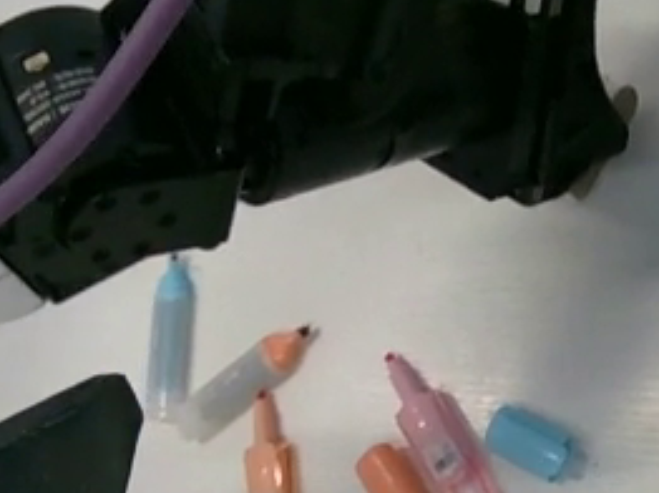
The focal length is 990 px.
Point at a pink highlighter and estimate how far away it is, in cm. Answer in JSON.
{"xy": [446, 451], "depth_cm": 48.3}
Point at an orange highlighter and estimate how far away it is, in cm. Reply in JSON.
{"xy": [267, 459], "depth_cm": 53.7}
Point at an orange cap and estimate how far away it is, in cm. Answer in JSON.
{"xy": [391, 481], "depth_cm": 49.2}
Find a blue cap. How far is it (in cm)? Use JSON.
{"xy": [524, 438], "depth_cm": 46.3}
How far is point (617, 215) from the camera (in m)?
0.48
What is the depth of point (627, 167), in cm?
47.9
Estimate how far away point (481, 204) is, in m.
0.52
